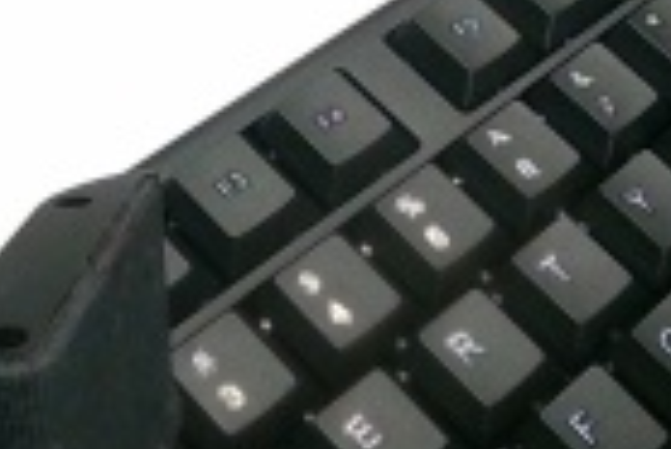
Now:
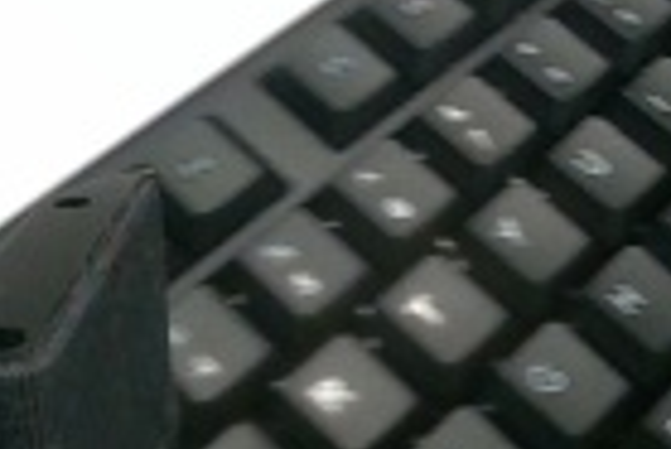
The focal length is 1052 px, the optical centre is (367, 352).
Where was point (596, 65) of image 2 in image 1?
[647, 96]
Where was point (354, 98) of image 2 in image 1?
[398, 119]
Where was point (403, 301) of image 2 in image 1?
[441, 338]
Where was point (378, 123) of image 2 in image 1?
[422, 146]
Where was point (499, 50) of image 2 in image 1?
[549, 76]
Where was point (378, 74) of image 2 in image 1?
[424, 94]
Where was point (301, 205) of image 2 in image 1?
[338, 231]
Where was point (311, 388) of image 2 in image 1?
[343, 424]
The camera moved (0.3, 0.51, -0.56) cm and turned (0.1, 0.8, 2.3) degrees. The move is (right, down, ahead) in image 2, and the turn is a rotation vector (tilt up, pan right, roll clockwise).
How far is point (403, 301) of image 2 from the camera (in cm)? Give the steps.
Match in image 1: (441, 338)
Lens distortion: small
Without the rotation = (441, 338) rotated by (-0.1, -0.8, -2.3) degrees = (426, 337)
Shift in y = 337 - 301 = 36 px
Pixels from centre = 337 - 352 = -15 px
Depth = (focal length * move down - pixels from centre * move ahead) / shift = (1052 * 0.51 - (-15) * (-0.56)) / 36 = (536.52 - 8.4) / 36 = 528.12 / 36 = 14.7 cm
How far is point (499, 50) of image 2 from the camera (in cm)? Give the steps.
Match in image 1: (549, 76)
Lens distortion: small
Without the rotation = (549, 76) rotated by (-0.1, -0.8, -2.3) degrees = (523, 72)
Shift in x = 523 - 499 = 24 px
Pixels from centre = 523 - 367 = 156 px
Depth = (focal length * move right - pixels from centre * move ahead) / shift = (1052 * 0.3 - 156 * (-0.56)) / 24 = (315.6 - (-87.36)) / 24 = 402.96 / 24 = 16.8 cm
